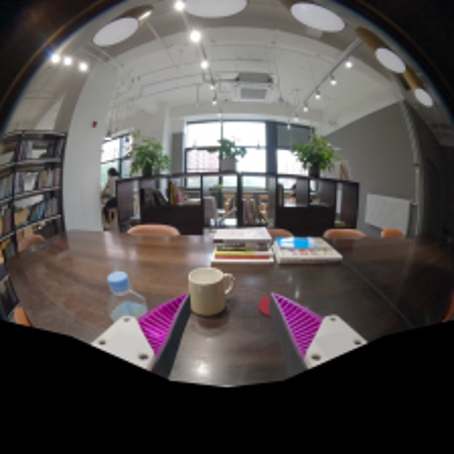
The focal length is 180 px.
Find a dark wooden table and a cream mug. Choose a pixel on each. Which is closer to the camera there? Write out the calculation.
Dark wooden table: at (82, 264), depth ≈ 55.2 cm
Cream mug: at (207, 290), depth ≈ 35.5 cm
Compare the depths: 35.5 < 55.2
Closer: cream mug
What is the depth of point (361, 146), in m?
3.272
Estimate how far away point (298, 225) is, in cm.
178.0
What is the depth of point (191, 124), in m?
5.815
